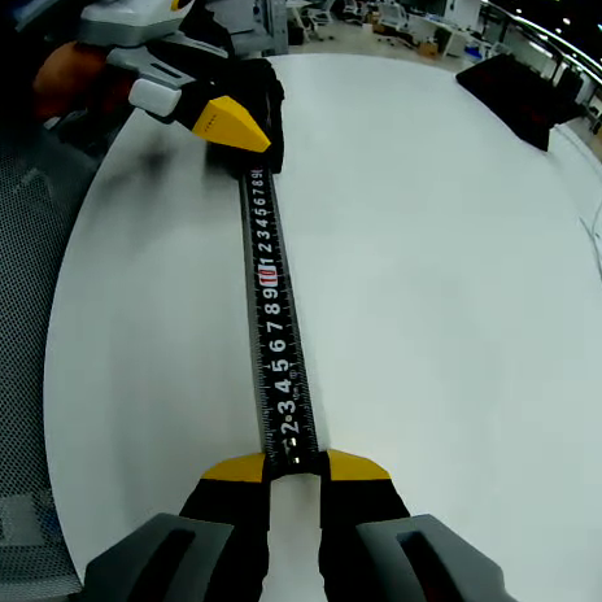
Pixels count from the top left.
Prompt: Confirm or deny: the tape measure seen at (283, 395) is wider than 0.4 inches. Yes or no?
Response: Yes.

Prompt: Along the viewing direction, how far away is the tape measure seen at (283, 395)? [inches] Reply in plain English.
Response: Roughly 5 inches from the viewpoint.

